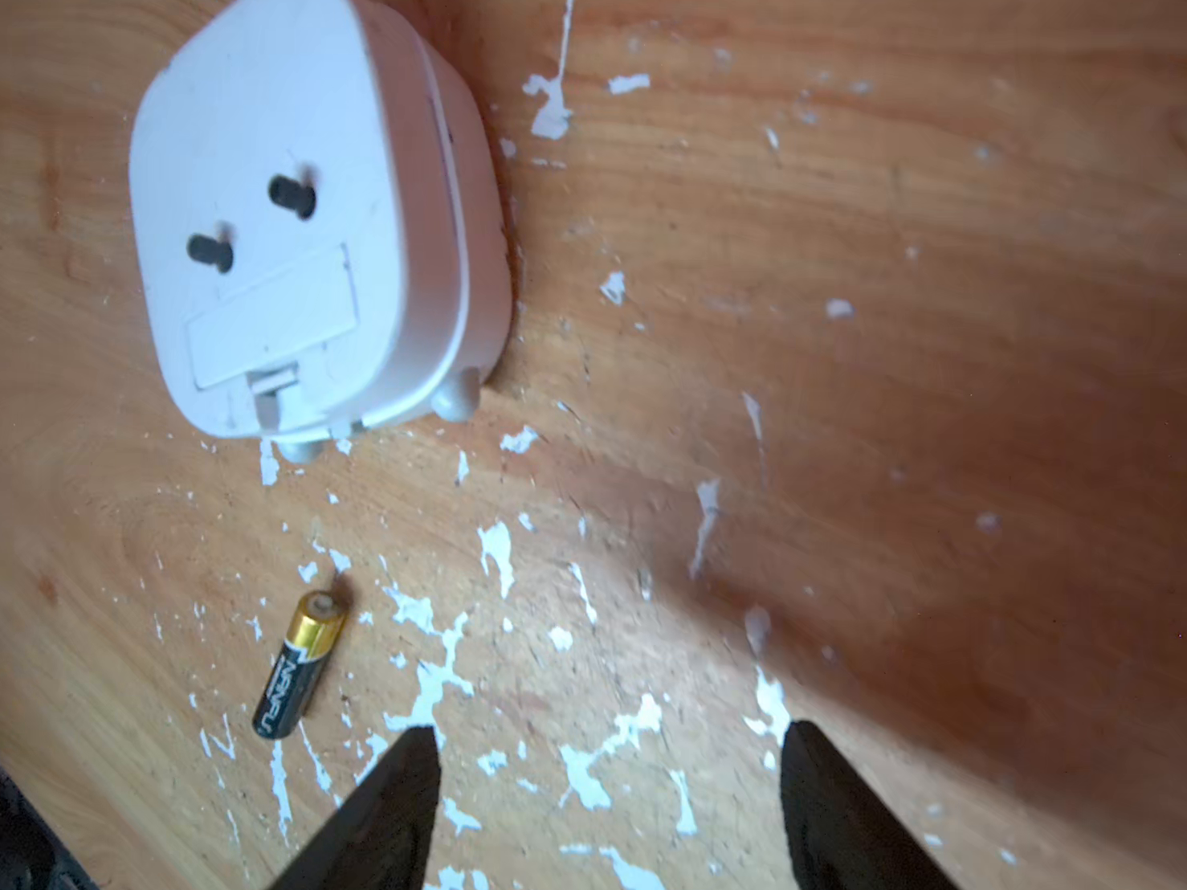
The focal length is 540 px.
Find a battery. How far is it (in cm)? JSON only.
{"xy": [300, 668], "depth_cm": 17.1}
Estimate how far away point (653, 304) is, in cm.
12.8
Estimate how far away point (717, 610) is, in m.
0.127
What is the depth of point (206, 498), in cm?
20.3
